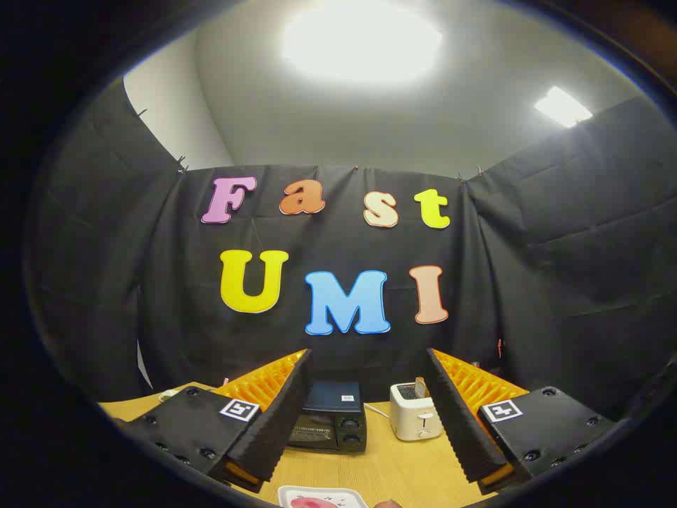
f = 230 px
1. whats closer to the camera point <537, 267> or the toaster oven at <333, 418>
the toaster oven at <333, 418>
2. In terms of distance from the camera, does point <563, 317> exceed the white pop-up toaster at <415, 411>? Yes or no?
yes
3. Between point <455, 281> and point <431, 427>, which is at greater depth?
point <455, 281>
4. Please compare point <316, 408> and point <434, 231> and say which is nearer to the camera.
point <316, 408>
